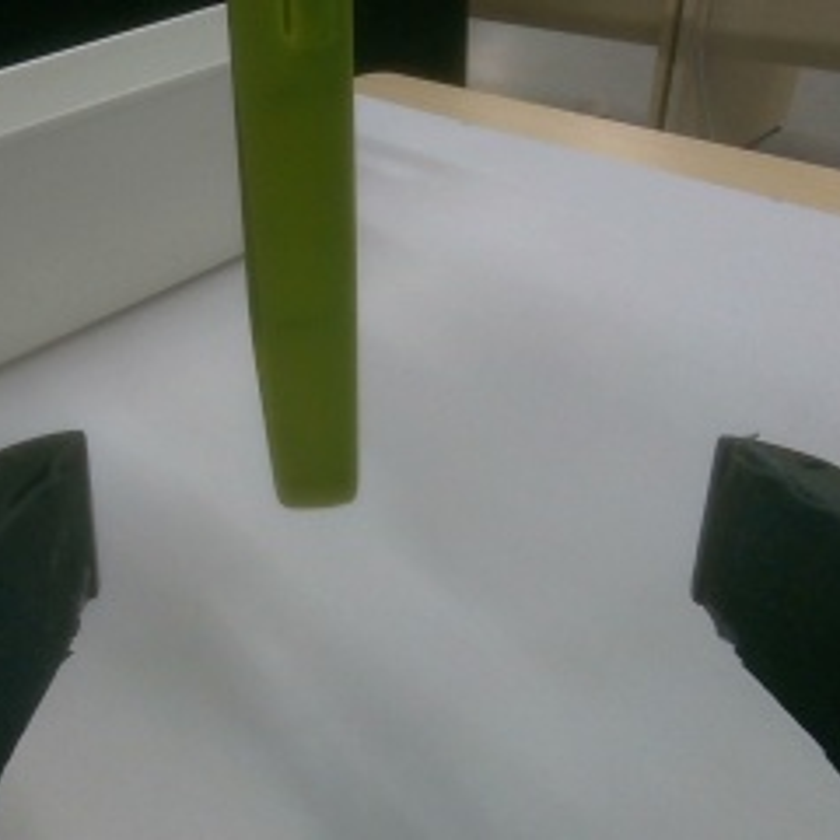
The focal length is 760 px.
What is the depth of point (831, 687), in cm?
7.7
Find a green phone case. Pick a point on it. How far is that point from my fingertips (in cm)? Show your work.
Where the fingertips would meet: pixel (384, 463), depth ≈ 11.2 cm
Green phone case: pixel (285, 292), depth ≈ 10.6 cm
Forward = object depth − fingertip depth = 10.6 − 11.2 = -0.6 cm
Right of the fingertips ≈ -1.4 cm
Down from the fingertips ≈ -2.4 cm
Total distance = √(forward² + right² + down²) = √((-0.6)² + (-1.4)² + (-2.4)²) = 2.8 cm
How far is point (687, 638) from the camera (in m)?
0.201
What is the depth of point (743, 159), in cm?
45.2
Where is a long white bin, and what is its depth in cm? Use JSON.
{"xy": [19, 201], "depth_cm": 29.8}
